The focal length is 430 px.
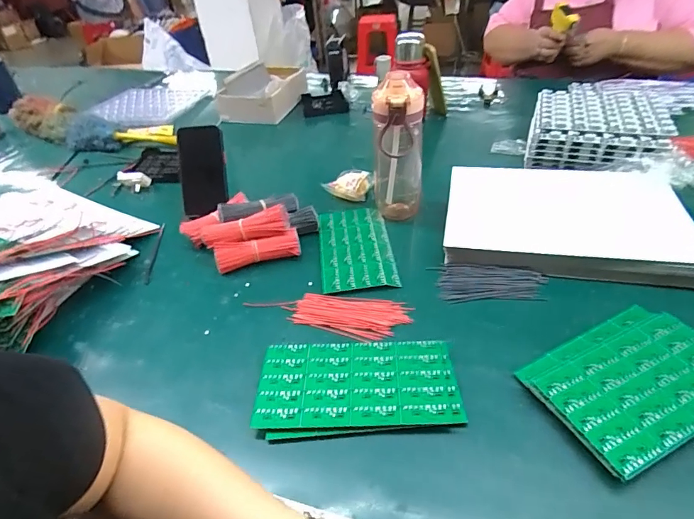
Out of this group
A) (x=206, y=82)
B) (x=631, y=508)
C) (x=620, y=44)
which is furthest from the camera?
(x=206, y=82)

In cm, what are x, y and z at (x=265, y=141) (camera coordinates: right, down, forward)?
(-20.4, -29.5, 107.6)

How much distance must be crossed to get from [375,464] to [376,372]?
89 millimetres

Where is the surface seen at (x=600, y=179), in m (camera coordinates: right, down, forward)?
(0.413, -0.129, 0.687)

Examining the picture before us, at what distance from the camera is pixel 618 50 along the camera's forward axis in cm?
108.3

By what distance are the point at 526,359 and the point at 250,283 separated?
367mm

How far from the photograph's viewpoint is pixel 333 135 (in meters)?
1.030

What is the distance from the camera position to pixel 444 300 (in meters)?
0.541

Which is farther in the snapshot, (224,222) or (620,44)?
(620,44)

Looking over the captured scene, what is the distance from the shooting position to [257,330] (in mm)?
532

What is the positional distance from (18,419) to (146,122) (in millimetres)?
1033

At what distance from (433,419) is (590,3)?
1226 millimetres

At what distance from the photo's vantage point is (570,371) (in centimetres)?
42.3

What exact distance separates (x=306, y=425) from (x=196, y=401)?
120 millimetres

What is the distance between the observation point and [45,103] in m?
1.086

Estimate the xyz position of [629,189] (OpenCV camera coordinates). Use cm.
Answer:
(45.0, -11.1, 67.1)

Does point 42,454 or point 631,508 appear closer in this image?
point 42,454

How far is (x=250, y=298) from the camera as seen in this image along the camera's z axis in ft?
1.907

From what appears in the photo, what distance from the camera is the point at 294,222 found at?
26.22 inches

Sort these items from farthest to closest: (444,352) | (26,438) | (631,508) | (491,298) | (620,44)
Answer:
(620,44)
(491,298)
(444,352)
(631,508)
(26,438)

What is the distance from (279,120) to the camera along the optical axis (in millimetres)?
1043

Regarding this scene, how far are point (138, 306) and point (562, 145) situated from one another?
0.710 m
